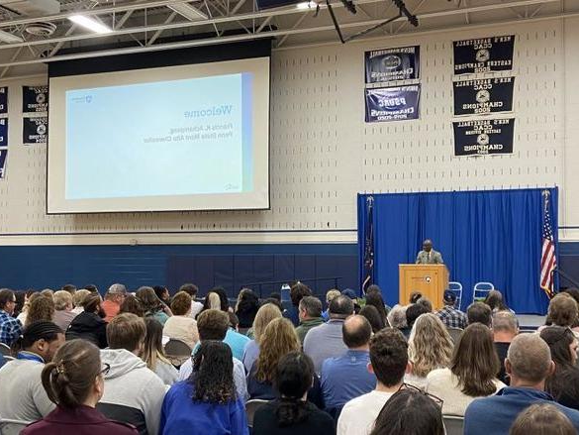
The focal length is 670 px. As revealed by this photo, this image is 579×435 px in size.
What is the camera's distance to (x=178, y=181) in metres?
15.5

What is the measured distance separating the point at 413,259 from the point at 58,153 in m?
9.10

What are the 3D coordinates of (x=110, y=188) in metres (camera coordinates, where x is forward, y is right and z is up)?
(16.17, -4.33, 0.69)

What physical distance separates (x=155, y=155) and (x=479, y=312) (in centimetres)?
1147

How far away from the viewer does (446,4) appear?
13.7 meters

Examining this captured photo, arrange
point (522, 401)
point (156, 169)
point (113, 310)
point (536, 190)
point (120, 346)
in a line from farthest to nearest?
point (156, 169), point (536, 190), point (113, 310), point (120, 346), point (522, 401)

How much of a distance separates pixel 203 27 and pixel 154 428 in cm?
1338

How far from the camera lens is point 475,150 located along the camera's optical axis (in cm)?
1370

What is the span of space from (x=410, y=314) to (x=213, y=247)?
10219 mm

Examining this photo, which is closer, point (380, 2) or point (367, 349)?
point (367, 349)

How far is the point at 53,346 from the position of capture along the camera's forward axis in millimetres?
3565

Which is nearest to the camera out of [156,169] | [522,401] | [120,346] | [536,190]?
[522,401]

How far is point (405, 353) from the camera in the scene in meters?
2.93

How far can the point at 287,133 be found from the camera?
1514 cm

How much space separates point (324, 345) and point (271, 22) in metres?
11.3

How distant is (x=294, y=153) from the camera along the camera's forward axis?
49.5ft

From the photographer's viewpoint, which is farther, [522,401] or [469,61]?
[469,61]

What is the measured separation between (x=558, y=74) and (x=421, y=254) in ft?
15.3

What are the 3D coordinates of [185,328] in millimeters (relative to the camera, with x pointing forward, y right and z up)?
(6070, -941, -1003)

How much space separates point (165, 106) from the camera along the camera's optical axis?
1574 centimetres

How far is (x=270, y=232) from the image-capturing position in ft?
49.8

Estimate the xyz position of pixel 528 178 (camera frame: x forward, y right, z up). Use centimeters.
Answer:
(1338, 471, 76)
